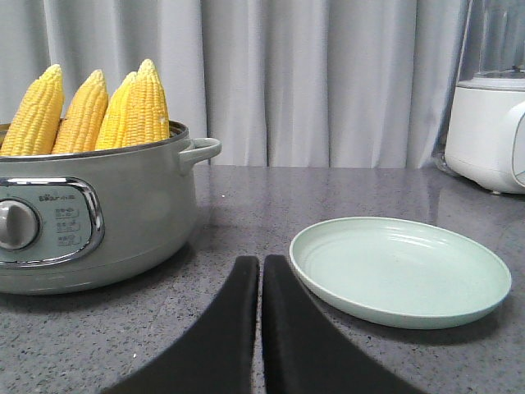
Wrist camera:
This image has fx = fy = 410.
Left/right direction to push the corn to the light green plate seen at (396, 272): right.
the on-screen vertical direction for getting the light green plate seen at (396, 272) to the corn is up
